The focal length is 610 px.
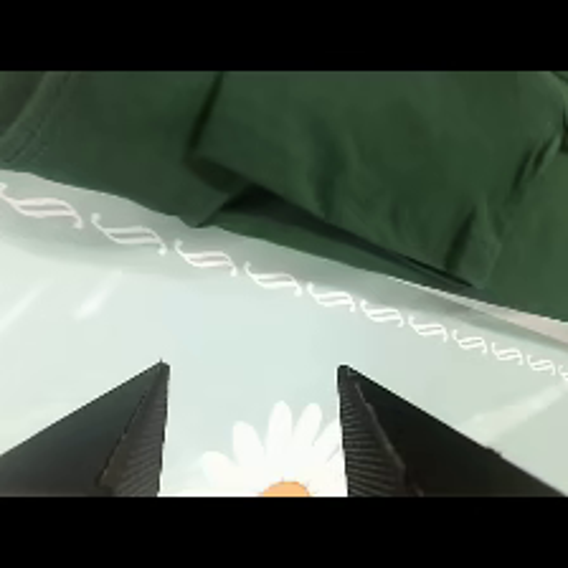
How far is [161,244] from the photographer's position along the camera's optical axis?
0.25m

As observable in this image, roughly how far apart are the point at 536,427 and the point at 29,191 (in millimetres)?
335

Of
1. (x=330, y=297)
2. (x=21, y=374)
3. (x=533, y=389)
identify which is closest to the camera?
(x=21, y=374)

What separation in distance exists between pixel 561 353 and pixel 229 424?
234 millimetres

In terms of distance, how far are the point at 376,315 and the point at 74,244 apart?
15.4 cm

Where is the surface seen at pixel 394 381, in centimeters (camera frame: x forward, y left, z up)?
(32.5, -6.9, -4.7)

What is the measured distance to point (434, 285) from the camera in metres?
0.32

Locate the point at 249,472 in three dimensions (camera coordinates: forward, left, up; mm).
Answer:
(293, 7, -86)

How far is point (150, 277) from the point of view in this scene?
251 millimetres

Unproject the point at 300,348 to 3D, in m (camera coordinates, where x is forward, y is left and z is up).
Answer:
(0.293, -0.017, -0.026)

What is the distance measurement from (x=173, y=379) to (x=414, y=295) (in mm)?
136

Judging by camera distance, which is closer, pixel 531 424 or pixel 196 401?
pixel 196 401

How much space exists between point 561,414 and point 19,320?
1.128ft

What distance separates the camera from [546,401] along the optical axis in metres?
0.39

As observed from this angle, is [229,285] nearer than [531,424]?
Yes

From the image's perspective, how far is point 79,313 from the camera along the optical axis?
9.43 inches

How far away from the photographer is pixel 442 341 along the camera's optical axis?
337 millimetres

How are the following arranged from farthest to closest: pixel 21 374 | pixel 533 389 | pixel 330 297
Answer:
1. pixel 533 389
2. pixel 330 297
3. pixel 21 374

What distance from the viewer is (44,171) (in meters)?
0.22

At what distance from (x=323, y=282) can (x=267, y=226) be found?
4.4 cm

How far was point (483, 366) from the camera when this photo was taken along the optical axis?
0.36 metres

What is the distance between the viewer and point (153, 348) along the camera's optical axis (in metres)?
0.26

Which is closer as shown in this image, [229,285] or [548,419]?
[229,285]
